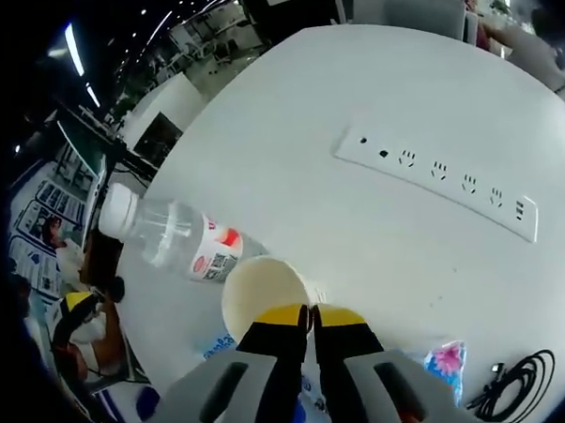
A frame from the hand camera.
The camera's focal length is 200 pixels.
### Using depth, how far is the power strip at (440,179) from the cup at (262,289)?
roughly 23.0 centimetres

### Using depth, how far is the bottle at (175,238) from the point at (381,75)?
roughly 42.5 centimetres

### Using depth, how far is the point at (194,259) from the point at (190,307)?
roughly 19.7 centimetres

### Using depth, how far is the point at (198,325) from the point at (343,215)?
roughly 25.9 centimetres

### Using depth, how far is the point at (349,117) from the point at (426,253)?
roughly 22.6 centimetres

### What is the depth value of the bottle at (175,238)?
roughly 11.5 centimetres

